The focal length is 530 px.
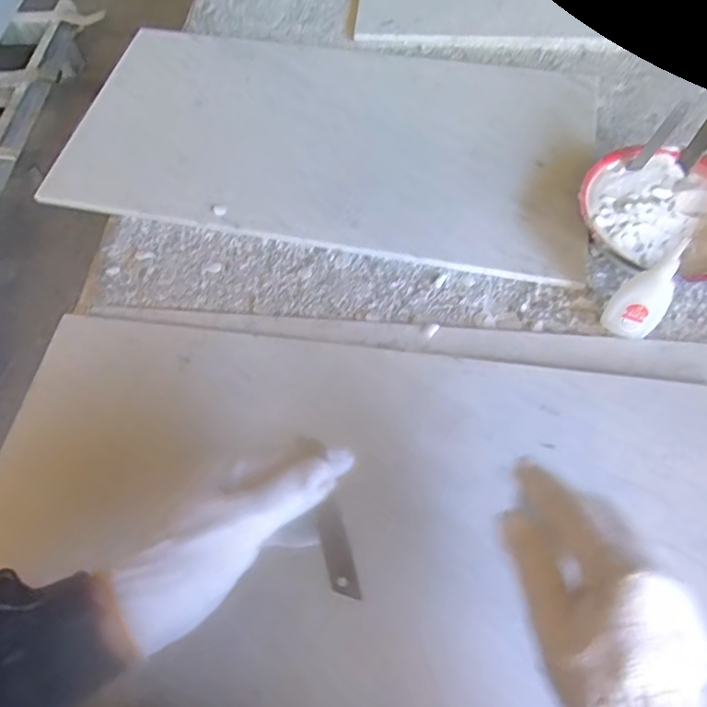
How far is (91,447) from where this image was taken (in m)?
0.464

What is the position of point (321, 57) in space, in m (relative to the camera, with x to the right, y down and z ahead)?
(-0.041, -0.385, 0.686)

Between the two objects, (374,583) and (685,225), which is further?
(685,225)

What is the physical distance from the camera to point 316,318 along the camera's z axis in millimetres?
518

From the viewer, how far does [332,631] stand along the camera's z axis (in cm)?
40.3

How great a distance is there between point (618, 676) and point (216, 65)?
2.391ft

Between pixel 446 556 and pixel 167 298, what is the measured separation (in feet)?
1.197

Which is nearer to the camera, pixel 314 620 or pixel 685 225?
pixel 314 620

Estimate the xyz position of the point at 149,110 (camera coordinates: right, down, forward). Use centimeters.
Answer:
(-25.1, -29.9, 64.8)

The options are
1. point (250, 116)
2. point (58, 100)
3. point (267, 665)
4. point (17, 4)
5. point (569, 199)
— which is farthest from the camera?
point (17, 4)

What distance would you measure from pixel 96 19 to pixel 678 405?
2.158 metres

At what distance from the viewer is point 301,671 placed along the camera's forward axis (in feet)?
1.280

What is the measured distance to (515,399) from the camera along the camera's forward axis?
0.451 m

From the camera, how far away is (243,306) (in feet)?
1.748

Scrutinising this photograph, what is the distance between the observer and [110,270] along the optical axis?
55.6cm

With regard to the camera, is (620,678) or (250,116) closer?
(620,678)

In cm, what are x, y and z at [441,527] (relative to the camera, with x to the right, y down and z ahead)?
(7.1, 14.1, 42.8)

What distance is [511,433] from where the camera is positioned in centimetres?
44.1

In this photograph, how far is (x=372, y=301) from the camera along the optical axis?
528 millimetres

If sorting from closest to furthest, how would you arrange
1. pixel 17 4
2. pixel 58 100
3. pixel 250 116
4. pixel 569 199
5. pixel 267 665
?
1. pixel 267 665
2. pixel 569 199
3. pixel 250 116
4. pixel 58 100
5. pixel 17 4

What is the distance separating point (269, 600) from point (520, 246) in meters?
0.406

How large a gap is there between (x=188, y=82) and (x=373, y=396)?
1.566 ft

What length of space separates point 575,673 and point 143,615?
8.55 inches
